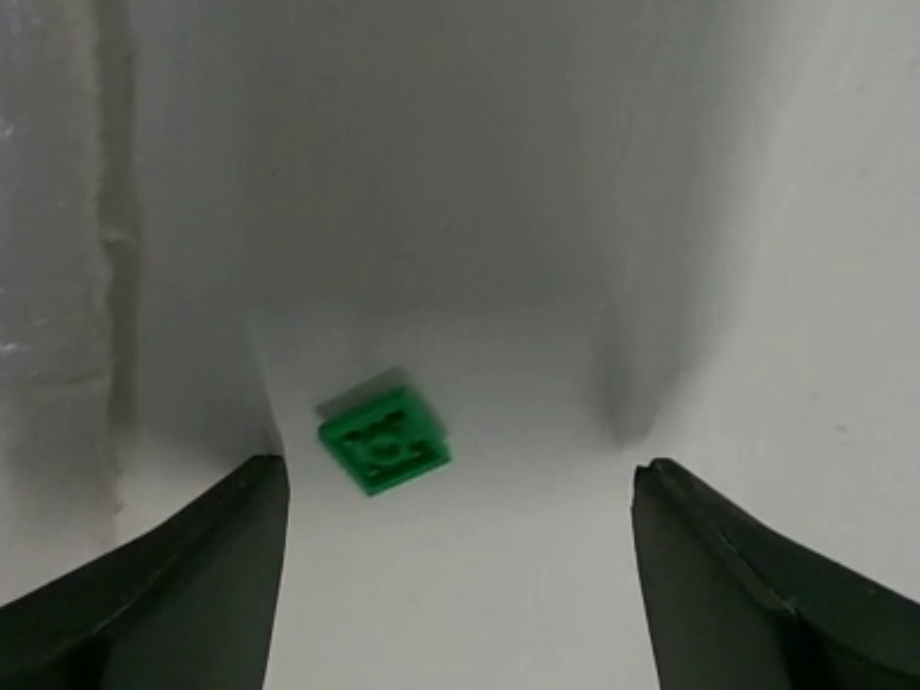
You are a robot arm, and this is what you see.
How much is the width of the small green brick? around 17 mm
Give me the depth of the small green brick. around 144 mm
